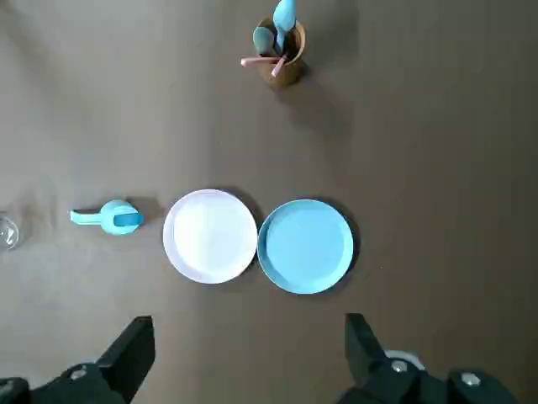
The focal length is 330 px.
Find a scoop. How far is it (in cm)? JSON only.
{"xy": [118, 218], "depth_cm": 58.2}
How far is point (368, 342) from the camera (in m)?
0.11
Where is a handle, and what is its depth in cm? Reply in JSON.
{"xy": [82, 219], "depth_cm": 59.9}
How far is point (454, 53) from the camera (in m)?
0.60
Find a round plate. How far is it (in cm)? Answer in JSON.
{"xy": [210, 231], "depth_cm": 64.1}
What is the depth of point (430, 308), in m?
0.64
